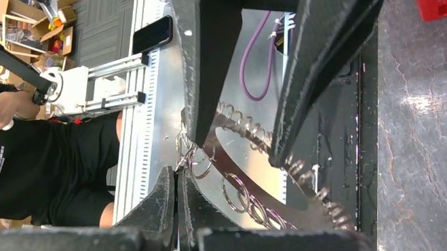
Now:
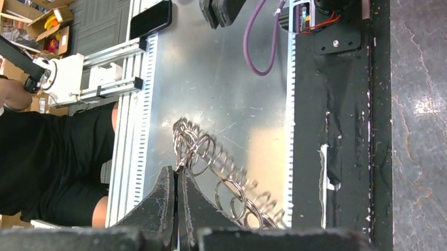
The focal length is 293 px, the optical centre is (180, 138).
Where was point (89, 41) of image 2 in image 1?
[92, 42]
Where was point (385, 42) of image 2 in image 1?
[373, 69]
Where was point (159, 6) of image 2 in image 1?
[160, 23]
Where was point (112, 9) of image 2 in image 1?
[115, 9]
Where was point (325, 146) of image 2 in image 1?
[317, 166]
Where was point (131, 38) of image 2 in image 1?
[133, 53]
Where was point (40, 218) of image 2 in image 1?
[49, 223]
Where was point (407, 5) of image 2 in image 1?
[393, 35]
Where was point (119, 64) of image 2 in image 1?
[122, 77]
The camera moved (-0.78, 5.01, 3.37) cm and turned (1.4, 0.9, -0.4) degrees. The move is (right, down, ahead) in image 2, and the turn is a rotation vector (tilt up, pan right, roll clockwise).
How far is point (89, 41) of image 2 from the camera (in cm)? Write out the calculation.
In image 1: (92, 42)
Lens distortion: small
Corrected for the turn = (92, 42) rotated by (-1.4, -0.9, 0.4) degrees = (88, 49)
Parallax in y = 49 - 41 = 8 px, too small to triangulate
Depth by eye ~ 243.7 cm
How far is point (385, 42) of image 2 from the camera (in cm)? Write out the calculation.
In image 1: (373, 69)
Lens distortion: small
Corrected for the turn = (373, 69) rotated by (-1.4, -0.9, 0.4) degrees = (366, 78)
Parallax in y = 78 - 42 = 36 px
Pixels from centre = 78 - 138 = -60 px
Depth = (focal length * move down - pixels from centre * move ahead) / parallax = (293 * 5.01 - (-60) * 3.37) / 36 = (1467.93 - (-202.2)) / 36 = 1670.13 / 36 = 46.4 cm
